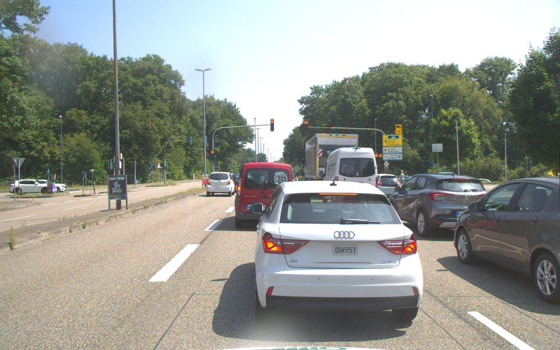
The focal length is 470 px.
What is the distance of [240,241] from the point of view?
35.4ft

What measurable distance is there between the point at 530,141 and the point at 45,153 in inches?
2711

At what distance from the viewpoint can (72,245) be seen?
31.9 feet

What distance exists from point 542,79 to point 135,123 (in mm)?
67620

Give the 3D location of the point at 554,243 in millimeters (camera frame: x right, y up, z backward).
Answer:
(3269, -831, -5716)

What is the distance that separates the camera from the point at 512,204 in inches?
270

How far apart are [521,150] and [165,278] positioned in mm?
24917

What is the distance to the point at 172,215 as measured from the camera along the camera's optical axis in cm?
1671

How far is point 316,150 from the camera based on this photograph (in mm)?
28753

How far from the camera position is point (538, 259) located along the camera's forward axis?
623cm

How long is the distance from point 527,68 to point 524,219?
21.9 meters

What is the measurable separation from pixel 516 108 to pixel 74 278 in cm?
2356

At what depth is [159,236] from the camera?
36.7 ft

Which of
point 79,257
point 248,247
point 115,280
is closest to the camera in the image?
point 115,280

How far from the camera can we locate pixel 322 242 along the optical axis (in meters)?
4.48

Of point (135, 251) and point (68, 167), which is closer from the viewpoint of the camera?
point (135, 251)

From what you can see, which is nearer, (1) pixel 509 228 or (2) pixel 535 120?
(1) pixel 509 228

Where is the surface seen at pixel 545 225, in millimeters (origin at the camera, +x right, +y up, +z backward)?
(3323, -639, -5991)

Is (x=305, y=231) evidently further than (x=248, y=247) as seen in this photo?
No

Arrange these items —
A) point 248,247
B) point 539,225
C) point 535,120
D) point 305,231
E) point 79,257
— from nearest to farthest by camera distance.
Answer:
point 305,231, point 539,225, point 79,257, point 248,247, point 535,120

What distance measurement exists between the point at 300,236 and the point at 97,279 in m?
3.77

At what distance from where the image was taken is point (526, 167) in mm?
78151

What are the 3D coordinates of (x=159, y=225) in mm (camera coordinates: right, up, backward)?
(-3575, -1463, -13494)
